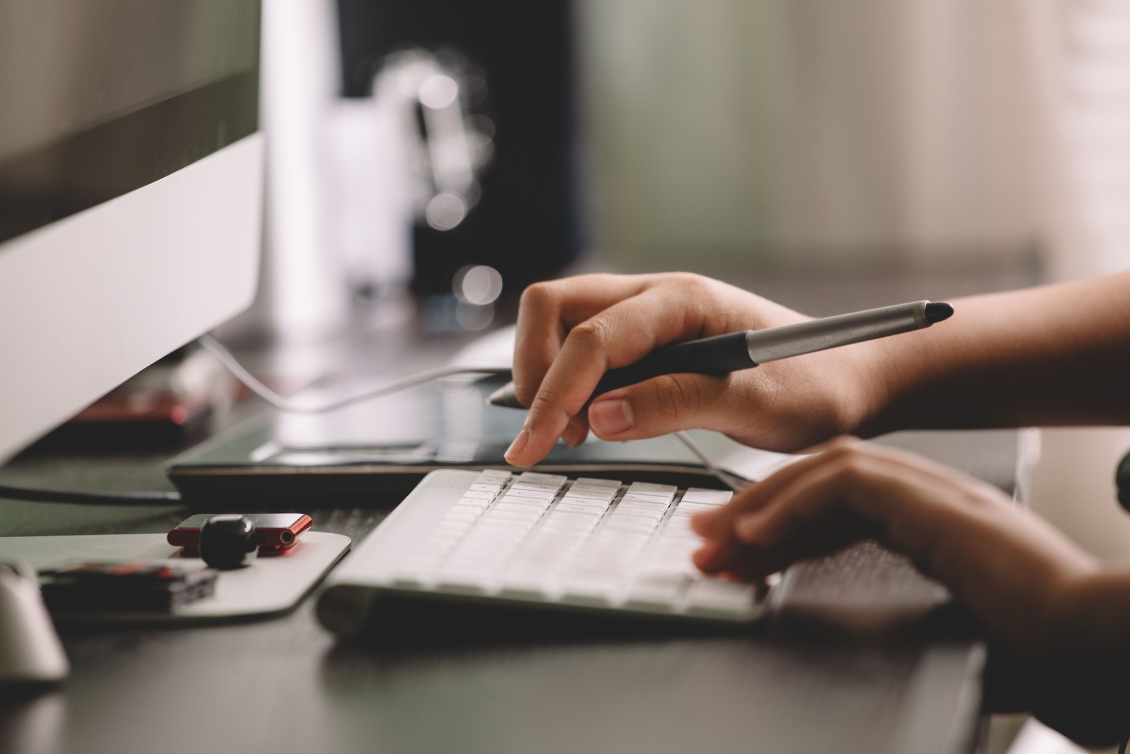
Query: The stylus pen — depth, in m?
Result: 0.521m
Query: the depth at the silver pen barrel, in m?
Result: 0.506m
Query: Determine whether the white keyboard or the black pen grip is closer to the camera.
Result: the white keyboard
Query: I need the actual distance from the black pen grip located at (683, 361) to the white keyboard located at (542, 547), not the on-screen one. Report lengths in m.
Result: 0.119m
